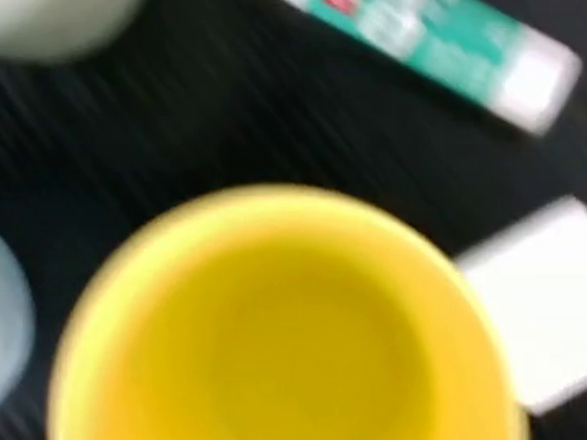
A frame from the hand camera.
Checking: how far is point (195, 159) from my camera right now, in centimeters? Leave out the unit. 25.2
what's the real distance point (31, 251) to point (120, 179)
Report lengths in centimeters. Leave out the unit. 2.9
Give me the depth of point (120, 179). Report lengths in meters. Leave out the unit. 0.252
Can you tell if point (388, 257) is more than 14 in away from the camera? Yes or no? No.
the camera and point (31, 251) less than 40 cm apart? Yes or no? Yes.
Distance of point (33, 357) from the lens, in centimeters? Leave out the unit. 25.3
